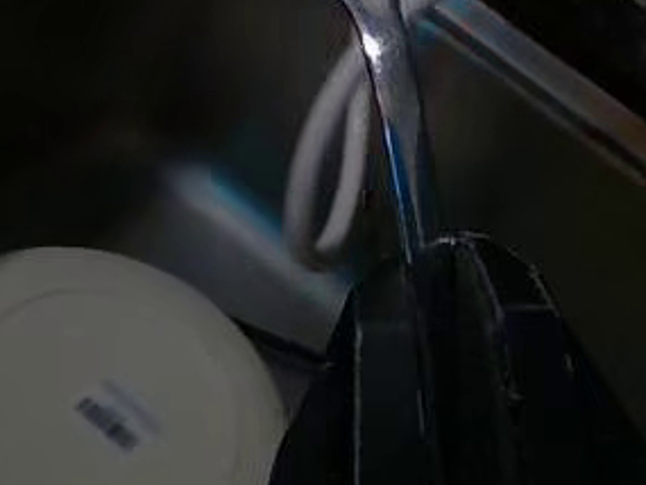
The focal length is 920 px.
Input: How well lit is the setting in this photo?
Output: Very dim and dark
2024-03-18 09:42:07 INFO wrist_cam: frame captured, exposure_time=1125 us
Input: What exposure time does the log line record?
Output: 1125 us
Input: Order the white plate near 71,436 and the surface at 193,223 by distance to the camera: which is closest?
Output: The white plate near 71,436 is closer.
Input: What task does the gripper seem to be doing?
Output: It seems to be holding or picking up a shiny metal utensil.
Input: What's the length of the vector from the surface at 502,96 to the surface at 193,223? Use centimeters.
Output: Roughly 24.2 cm.
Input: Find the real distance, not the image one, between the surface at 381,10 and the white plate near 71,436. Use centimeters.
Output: Best guess: 37.2 cm.
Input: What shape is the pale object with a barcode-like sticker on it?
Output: Round, like a disc
